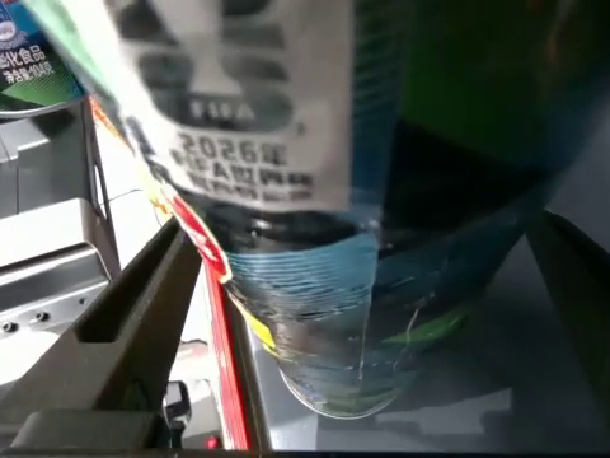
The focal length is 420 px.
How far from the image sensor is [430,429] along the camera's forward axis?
17.5 cm

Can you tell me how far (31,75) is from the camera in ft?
0.570

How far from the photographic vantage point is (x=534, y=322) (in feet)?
0.609

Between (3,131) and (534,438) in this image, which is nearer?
(534,438)

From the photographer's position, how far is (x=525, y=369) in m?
0.178

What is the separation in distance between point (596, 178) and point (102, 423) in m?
0.240

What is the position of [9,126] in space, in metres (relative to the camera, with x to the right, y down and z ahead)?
(-0.289, -0.101, 0.432)

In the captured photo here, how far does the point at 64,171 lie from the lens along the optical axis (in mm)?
410

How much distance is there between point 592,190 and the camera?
0.204 metres

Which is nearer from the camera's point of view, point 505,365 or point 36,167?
point 505,365

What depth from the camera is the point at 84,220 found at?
0.385m

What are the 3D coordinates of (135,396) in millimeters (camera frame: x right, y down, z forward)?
(-31, 31, 80)

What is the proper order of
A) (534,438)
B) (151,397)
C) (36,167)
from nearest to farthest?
(151,397), (534,438), (36,167)

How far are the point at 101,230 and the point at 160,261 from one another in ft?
1.118

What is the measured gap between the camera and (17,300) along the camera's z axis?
1.227ft

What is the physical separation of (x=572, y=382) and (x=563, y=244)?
0.116 meters

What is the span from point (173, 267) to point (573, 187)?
208 mm

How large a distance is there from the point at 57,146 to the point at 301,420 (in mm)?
373

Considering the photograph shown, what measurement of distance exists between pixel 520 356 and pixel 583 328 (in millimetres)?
107

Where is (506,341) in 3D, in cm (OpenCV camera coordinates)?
(9.4, 5.2, 18.5)

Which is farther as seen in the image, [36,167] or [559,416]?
[36,167]

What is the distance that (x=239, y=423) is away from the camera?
0.638 ft

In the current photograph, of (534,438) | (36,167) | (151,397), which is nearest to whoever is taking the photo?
(151,397)
